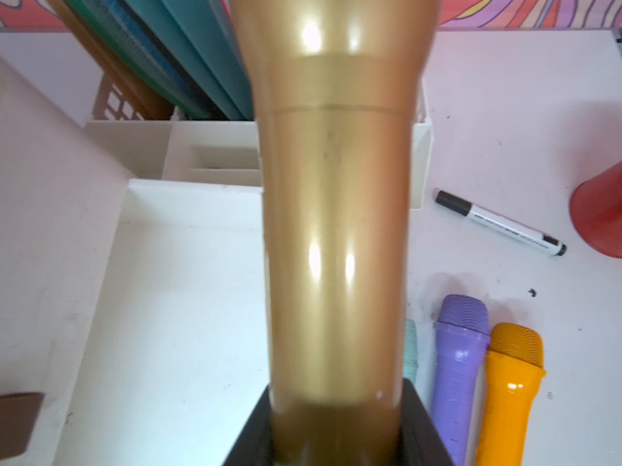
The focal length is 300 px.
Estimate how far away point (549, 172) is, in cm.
37.2
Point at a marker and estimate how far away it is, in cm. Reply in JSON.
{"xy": [476, 213], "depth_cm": 33.9}
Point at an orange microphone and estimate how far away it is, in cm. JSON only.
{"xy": [514, 356], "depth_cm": 26.3}
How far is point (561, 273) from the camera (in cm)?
33.2
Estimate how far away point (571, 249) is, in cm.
34.1
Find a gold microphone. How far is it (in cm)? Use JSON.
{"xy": [333, 24], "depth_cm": 5.0}
